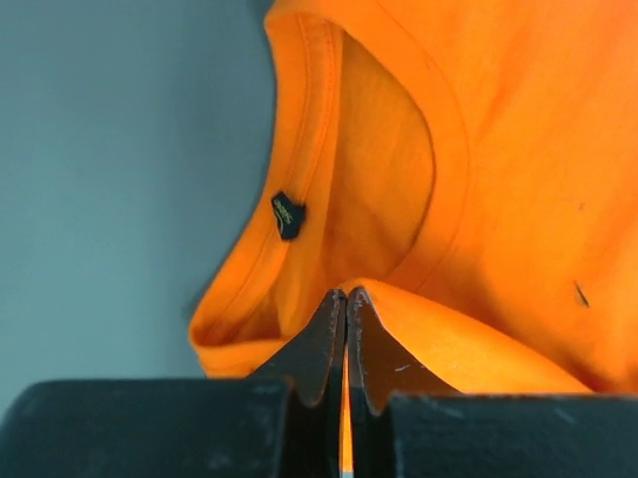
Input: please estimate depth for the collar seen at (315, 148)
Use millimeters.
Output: Maybe 186 mm.
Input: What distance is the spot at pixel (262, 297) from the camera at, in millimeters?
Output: About 220 mm from the camera.
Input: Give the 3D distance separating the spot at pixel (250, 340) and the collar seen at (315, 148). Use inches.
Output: About 3.9 in, straight-line.
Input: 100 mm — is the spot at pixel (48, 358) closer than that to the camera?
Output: No
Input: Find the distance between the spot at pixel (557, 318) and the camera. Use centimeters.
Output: That's 23.2 cm.
